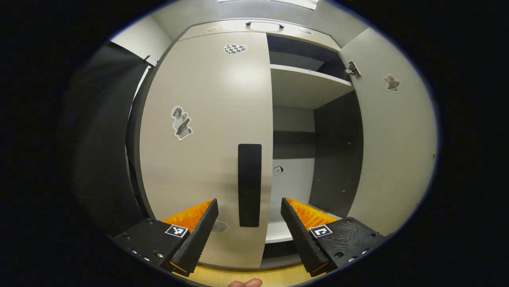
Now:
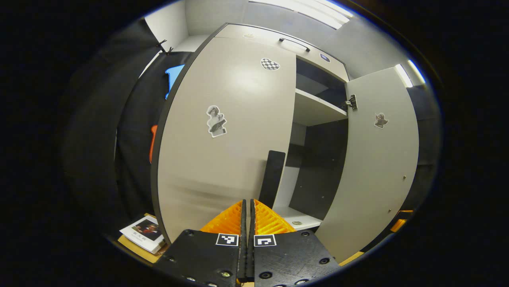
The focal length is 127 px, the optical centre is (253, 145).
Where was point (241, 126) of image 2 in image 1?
[208, 121]
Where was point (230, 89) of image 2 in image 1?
[192, 85]
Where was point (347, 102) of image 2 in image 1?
[347, 70]
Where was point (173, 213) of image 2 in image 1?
hidden
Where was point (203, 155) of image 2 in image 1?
[175, 160]
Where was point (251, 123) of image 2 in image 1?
[219, 115]
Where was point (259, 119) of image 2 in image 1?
[227, 108]
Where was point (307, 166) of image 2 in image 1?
[322, 155]
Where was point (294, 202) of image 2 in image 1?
[314, 198]
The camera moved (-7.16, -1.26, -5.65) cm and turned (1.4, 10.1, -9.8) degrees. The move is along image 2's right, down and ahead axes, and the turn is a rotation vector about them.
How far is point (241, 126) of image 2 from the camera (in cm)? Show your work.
In image 1: (208, 121)
Lens distortion: small
With the camera's turn undone = (208, 121) rotated by (-1.4, -10.1, 9.8) degrees = (186, 113)
Shift in x = 186 - 241 = -55 px
Pixels from centre = 186 - 253 = -67 px
Depth = (focal length × move right - pixels from centre × move ahead) / shift = (127 × (-7.16) - (-67) × (-5.65)) / (-55) = (-909.32 - 378.55) / (-55) = -1287.87 / (-55) = 23.4 cm
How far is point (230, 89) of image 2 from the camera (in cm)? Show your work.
In image 1: (192, 85)
Lens distortion: too large to triangulate
Depth by eye ≈ 22.1 cm
